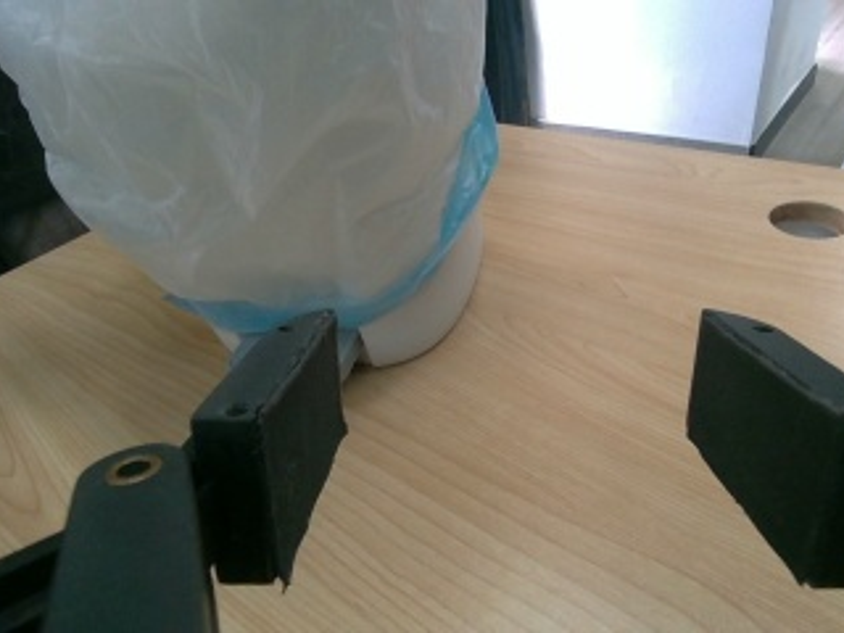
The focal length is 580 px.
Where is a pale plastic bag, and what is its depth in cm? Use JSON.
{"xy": [267, 133], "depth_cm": 20.3}
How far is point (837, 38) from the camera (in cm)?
246.0
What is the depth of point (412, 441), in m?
0.284
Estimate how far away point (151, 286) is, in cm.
44.2
